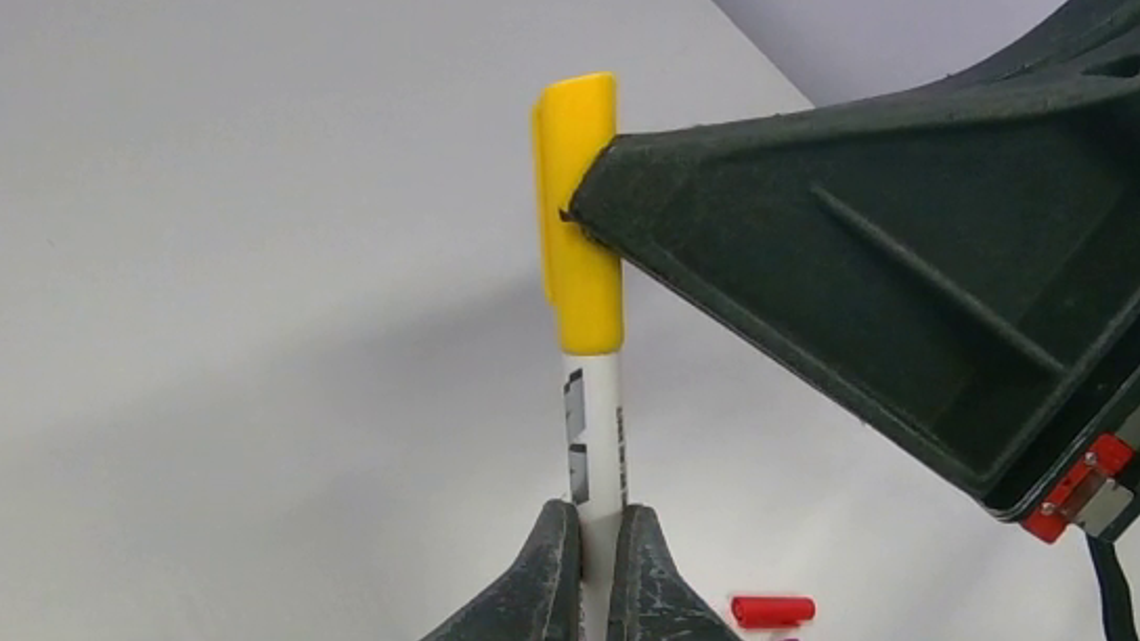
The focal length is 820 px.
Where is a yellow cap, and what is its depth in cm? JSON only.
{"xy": [573, 114], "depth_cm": 12.1}
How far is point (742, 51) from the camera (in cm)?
67.6
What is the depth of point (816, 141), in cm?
11.8
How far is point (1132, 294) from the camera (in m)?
0.122
